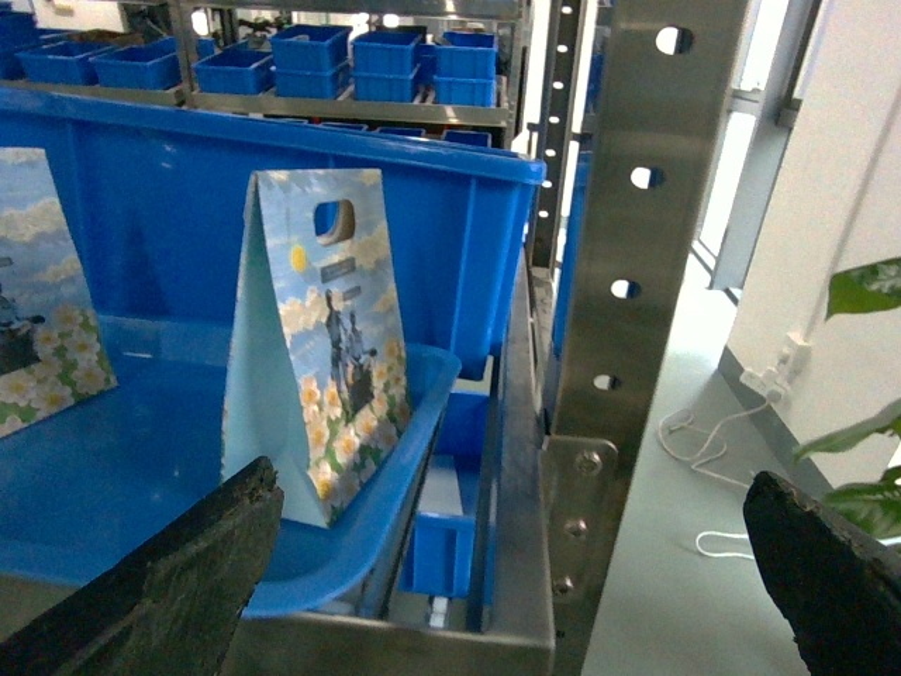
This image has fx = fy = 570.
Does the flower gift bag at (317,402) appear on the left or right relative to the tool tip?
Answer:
left
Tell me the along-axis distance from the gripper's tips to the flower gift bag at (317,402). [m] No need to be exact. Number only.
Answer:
0.13
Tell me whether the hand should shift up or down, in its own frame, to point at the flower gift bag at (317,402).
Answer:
down
